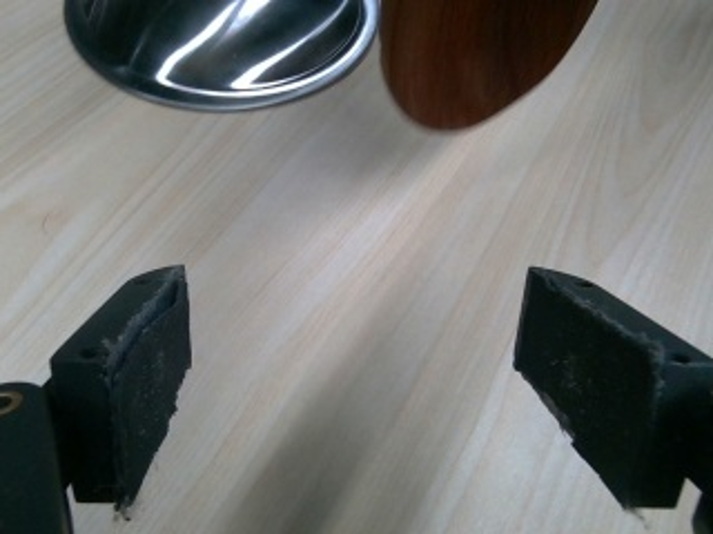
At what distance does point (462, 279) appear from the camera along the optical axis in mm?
178

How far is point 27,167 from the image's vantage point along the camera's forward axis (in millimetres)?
173

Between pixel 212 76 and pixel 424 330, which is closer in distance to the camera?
pixel 424 330

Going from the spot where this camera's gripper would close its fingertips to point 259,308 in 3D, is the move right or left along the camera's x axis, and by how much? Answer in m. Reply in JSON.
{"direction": "left", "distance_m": 0.032}

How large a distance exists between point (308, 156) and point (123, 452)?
0.15 m

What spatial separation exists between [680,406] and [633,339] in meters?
0.01

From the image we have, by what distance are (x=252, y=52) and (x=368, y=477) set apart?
0.18 meters

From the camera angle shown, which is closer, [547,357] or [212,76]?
[547,357]

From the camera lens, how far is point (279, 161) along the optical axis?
7.51 inches

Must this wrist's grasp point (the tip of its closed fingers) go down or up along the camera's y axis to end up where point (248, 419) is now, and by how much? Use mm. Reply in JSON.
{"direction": "down", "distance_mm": 39}

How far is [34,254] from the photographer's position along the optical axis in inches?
6.19

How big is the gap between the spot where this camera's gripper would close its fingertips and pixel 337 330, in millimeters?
50

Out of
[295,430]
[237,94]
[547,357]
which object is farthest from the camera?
[237,94]

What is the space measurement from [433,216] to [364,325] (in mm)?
53

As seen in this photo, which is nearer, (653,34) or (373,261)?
(373,261)

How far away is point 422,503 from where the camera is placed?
142mm

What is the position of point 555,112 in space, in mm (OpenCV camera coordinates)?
(89, -69, 224)

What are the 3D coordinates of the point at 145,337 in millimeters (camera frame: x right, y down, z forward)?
(-33, 11, 73)

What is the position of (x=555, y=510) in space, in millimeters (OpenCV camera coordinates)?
(58, 72, 147)

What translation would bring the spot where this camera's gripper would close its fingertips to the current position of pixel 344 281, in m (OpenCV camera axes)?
(-0.004, -0.002, 0.057)

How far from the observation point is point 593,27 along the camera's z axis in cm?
25.6

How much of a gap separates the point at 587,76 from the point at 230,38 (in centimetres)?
16.7

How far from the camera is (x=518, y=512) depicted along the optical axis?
14.5 centimetres

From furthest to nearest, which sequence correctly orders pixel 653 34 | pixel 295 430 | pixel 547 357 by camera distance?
1. pixel 653 34
2. pixel 295 430
3. pixel 547 357

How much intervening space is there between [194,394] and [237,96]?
12.4cm

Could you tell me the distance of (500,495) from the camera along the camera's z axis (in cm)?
14.6

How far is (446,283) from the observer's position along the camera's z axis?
0.18 m
